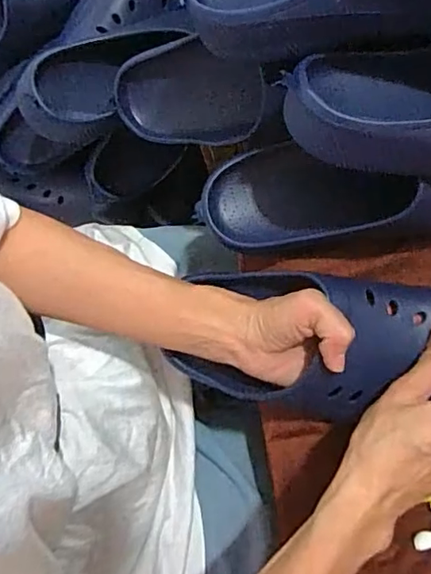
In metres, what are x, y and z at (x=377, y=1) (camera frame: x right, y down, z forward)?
(0.100, -0.177, 0.287)

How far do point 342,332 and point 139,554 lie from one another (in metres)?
0.309

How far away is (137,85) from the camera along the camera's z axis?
0.485 m

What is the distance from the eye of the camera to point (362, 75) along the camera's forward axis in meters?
0.358

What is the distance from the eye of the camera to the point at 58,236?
0.402 m

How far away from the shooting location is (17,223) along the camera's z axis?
393 mm

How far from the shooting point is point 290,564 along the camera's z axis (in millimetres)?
359

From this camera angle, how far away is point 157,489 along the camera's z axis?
54.2 cm

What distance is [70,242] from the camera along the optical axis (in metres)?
0.402

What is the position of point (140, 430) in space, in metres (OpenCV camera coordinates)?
(-0.057, 0.108, 0.509)

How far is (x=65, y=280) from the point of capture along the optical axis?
39.4 cm

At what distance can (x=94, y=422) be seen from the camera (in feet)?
1.565

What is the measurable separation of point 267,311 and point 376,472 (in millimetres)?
118

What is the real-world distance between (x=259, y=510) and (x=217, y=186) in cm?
31.8

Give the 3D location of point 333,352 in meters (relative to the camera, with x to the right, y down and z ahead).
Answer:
(0.081, 0.037, 0.365)

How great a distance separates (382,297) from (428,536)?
0.603ft
